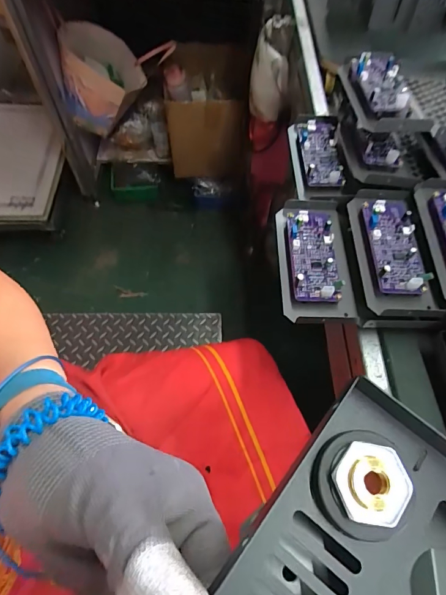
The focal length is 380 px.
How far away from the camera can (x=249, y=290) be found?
1356mm

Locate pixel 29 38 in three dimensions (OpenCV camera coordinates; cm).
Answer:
(-52.3, -70.1, 106.4)

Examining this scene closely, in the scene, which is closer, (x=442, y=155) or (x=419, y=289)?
(x=419, y=289)

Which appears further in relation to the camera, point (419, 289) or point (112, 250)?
point (112, 250)

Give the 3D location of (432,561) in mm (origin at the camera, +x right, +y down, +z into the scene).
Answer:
(87, 109, 150)

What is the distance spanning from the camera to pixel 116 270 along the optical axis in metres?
1.355

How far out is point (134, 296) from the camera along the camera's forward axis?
1.308 metres

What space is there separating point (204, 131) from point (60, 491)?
4.399 ft

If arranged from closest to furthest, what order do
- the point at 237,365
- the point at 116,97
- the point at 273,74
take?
the point at 237,365, the point at 273,74, the point at 116,97

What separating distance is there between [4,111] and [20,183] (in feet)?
1.410

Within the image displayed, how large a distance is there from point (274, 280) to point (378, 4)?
0.801m

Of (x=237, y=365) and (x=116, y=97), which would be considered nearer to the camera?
(x=237, y=365)

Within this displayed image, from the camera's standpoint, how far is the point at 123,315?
122.9 centimetres

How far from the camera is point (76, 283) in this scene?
1.299 m

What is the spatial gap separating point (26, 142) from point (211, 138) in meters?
0.711

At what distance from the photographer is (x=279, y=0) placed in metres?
0.839

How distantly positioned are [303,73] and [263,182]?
31.8 cm

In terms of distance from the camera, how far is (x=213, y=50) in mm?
1252

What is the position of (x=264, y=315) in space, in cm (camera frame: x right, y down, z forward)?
(14.9, 6.6, 131.9)

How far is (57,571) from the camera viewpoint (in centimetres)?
16.6

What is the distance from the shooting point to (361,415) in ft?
0.516

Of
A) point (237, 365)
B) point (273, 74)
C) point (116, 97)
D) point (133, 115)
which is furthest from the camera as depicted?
point (133, 115)

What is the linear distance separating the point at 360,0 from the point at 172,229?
98.7 centimetres
